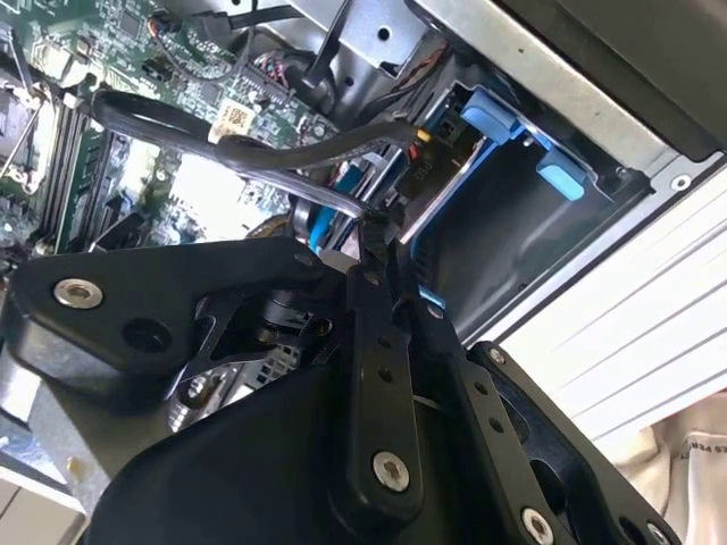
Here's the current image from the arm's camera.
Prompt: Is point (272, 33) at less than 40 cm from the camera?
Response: yes

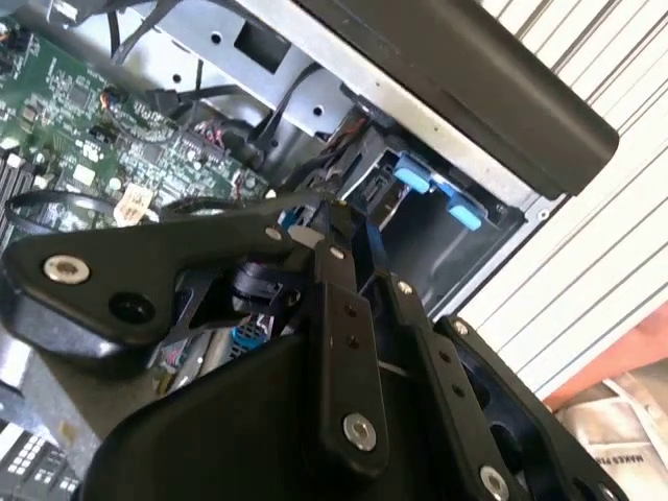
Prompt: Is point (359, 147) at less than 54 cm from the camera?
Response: yes

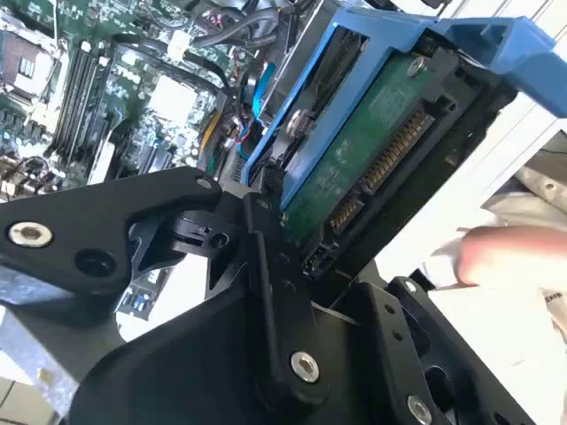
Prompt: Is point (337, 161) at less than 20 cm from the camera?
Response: yes

